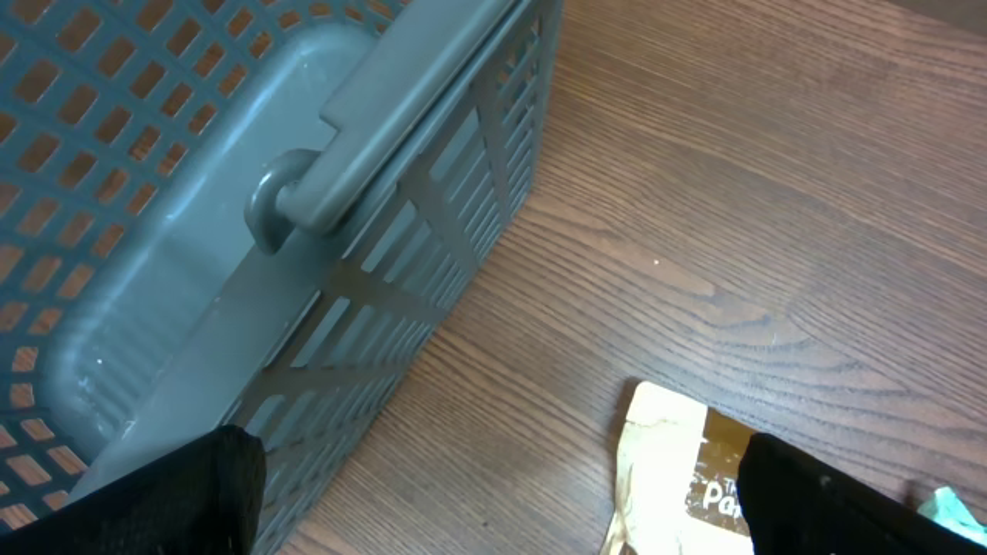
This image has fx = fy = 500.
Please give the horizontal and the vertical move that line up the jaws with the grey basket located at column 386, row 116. Left 0.9 inches; up 2.2 inches.
